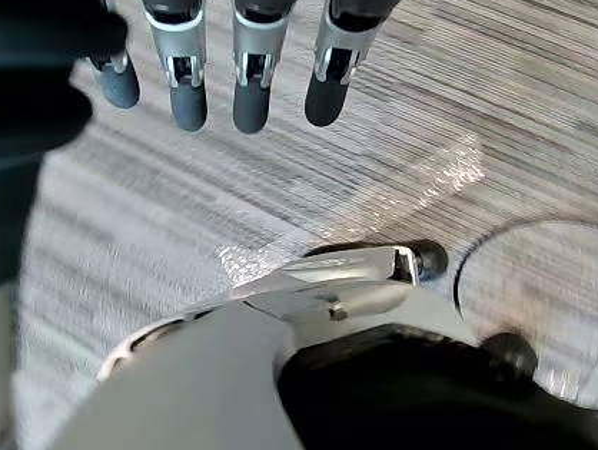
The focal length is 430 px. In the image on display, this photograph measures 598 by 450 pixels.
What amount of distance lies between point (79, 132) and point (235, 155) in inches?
22.06

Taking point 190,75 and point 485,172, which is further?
point 485,172

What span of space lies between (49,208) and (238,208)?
307mm

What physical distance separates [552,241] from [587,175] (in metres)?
0.09

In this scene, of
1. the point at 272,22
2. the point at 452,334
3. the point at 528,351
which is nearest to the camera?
the point at 272,22

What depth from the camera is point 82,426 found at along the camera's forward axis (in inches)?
3.91

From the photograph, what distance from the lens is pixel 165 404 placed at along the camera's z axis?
0.346 ft

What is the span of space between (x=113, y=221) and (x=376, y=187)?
382 mm

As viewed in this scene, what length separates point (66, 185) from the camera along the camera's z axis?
626mm

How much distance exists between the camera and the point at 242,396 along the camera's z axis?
0.362 feet

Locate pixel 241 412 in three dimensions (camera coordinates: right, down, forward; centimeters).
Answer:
(-1.4, 4.6, 10.5)

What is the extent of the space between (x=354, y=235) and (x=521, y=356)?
23.8cm

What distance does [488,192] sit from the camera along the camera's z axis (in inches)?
23.22

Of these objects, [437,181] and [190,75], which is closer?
[190,75]

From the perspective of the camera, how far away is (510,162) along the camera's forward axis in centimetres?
59.1

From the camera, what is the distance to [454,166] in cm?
59.2

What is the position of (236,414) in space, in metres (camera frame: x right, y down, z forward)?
(-0.015, 0.046, 0.104)

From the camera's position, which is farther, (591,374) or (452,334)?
(591,374)

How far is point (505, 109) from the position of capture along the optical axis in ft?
1.95

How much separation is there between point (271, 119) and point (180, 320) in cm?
48.4

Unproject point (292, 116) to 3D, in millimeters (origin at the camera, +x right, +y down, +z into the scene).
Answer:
(-10, -149, 604)

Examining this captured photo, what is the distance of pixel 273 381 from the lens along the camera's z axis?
11.9 centimetres

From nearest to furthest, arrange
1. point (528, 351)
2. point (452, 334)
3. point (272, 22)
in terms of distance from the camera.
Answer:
point (272, 22) < point (452, 334) < point (528, 351)
